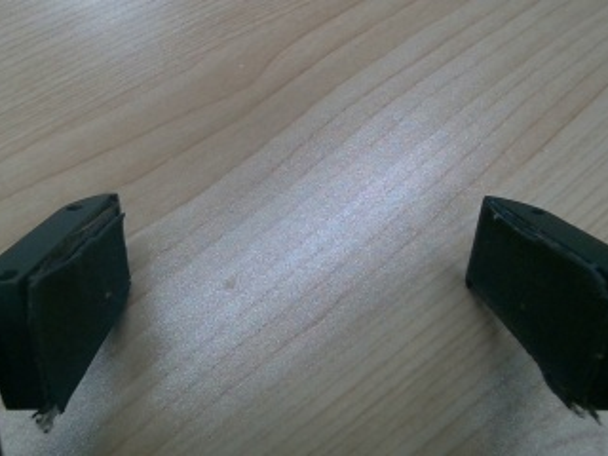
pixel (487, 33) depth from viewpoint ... 0.143 metres
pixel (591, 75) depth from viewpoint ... 0.139 metres
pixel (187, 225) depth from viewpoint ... 0.105 metres
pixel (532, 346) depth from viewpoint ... 0.080 metres
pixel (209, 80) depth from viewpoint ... 0.125 metres
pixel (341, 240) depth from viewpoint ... 0.107 metres
